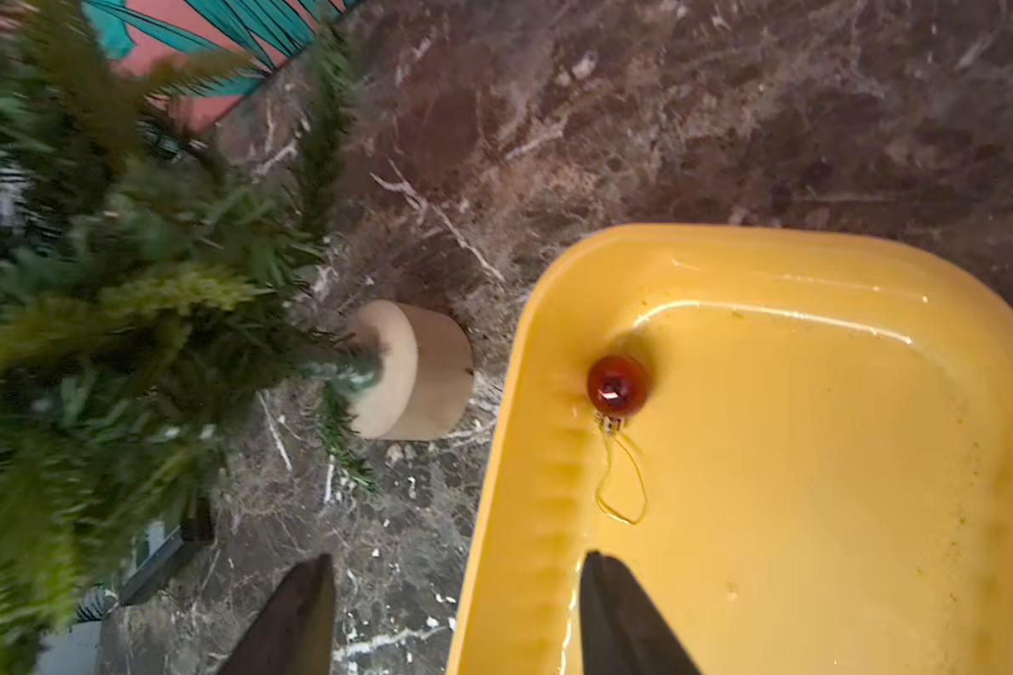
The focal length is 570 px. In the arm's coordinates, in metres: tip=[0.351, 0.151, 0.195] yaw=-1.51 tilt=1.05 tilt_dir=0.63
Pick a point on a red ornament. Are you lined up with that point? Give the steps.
Red ornament: at (616, 383)
Going straight down, the gripper lands at: (774, 537)
Offset right in the image ≈ -0.049 m
Offset up in the image ≈ 0.058 m
Image right, in the arm's axes = (cos(yaw), sin(yaw)) = (cos(-1.51), sin(-1.51)) = (0.061, -0.998)
Image up, in the arm's axes = (-sin(yaw), cos(yaw)) = (0.998, 0.061)
Move = offset right × image right + offset up × image up = -0.049 × (0.061, -0.998) + 0.058 × (0.998, 0.061) = (0.055, 0.052) m
Goal = tip + move = (0.351, 0.151) + (0.055, 0.052) = (0.406, 0.203) m
Distance to move = √(0.055² + 0.052²) = 0.076 m
Lined up (within 0.02 m)? 0.076 ≥ 0.02, so no
